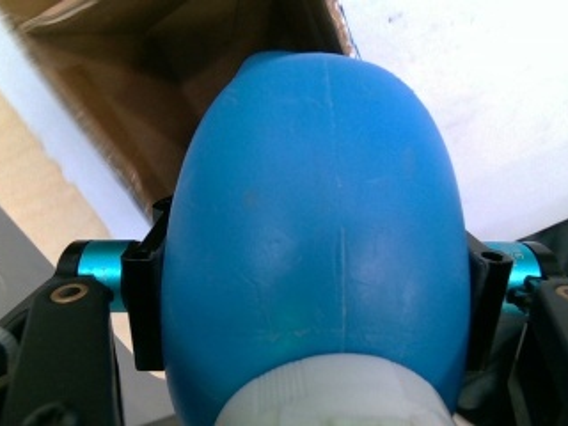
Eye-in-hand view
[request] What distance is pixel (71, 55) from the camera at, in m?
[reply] The camera is 0.145m from pixel (71, 55).
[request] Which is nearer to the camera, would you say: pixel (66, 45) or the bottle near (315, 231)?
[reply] The bottle near (315, 231), it seems.
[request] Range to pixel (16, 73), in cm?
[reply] Somewhere near 28.4cm.
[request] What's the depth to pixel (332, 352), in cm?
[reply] Maybe 6.3cm.
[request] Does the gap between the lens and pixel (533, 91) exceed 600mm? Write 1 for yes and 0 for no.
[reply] 0
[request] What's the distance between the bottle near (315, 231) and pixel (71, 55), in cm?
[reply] roughly 13.4cm
